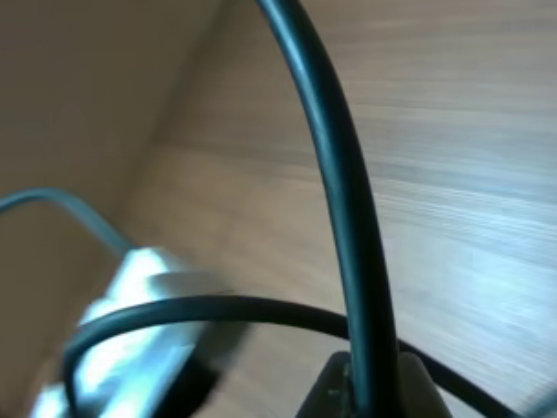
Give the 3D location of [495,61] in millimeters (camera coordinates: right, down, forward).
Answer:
(178, -121, 458)

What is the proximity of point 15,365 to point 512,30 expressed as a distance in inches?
28.35

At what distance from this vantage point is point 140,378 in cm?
17.6

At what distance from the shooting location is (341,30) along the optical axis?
0.626 metres

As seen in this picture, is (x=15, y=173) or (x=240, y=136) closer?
(x=240, y=136)

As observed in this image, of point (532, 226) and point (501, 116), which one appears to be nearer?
point (532, 226)

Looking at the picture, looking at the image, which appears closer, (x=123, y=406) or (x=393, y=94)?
(x=123, y=406)

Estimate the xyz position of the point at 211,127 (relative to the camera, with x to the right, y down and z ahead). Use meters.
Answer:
(-0.078, -0.101, 0.749)

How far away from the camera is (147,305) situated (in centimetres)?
17.4

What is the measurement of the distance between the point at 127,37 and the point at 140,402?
702 millimetres

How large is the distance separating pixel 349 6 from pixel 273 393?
0.398m

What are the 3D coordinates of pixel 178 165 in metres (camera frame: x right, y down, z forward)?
(-0.120, -0.055, 0.772)

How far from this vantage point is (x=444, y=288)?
423 mm

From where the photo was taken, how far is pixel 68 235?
0.825 meters

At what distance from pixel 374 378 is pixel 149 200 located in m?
0.736

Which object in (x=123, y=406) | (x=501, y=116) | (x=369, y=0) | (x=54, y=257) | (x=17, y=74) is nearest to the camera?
(x=123, y=406)

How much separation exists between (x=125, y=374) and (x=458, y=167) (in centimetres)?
33.6

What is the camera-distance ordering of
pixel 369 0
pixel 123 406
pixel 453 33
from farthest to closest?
pixel 369 0
pixel 453 33
pixel 123 406

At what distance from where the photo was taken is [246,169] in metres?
0.662

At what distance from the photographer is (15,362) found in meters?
0.826

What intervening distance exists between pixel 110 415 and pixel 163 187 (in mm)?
612

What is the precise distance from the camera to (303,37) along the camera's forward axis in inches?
3.67

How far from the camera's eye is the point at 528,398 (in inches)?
13.87
